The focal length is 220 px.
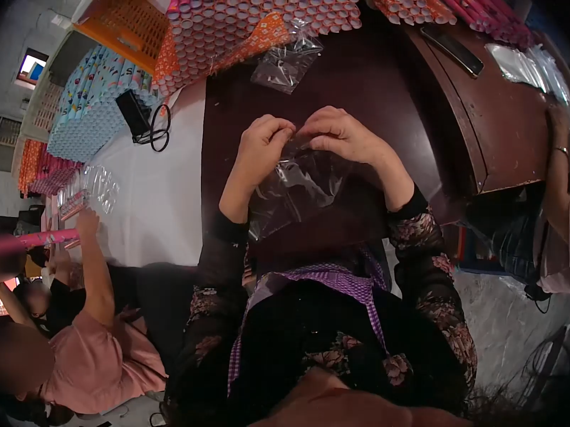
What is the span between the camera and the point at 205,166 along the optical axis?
51.2 centimetres

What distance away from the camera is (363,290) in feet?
0.992

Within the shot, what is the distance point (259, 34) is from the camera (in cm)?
40.0

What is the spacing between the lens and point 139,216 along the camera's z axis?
1.856 ft

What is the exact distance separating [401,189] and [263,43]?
18.41 inches

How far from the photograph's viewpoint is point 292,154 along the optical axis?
41.1 cm

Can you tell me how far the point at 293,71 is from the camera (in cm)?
44.9

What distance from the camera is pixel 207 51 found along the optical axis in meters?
0.438

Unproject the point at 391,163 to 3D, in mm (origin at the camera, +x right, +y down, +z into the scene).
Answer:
(156, -72, 287)

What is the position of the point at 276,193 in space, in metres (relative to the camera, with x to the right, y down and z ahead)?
(-0.016, -0.039, 0.427)

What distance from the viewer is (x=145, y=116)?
56.8 cm

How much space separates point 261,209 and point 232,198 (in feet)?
0.441

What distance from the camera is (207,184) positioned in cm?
50.6

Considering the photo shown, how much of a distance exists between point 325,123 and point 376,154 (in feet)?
0.280

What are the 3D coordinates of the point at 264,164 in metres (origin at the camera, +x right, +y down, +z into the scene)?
(-0.028, -0.068, 0.297)
